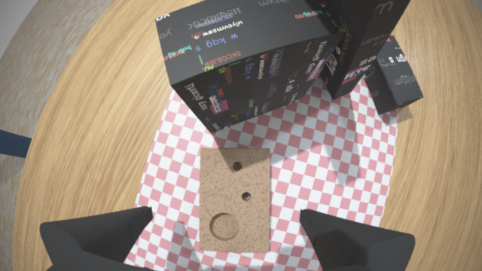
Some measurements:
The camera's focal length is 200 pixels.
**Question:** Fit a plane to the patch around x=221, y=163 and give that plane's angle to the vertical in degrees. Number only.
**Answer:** 90

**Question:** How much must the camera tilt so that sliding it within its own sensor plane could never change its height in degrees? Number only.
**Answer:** 11

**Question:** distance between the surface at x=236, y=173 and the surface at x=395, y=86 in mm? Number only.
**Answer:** 156

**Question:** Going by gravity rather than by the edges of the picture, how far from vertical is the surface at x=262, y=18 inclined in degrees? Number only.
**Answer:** 90

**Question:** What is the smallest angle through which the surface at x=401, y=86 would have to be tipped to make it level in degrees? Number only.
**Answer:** 0

